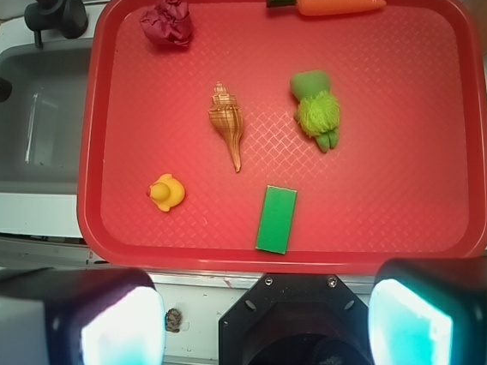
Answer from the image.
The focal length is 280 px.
To fit around the paper, the fingers should spread 4.8 cm.
In camera coordinates, the paper has a depth of 27.8 cm.
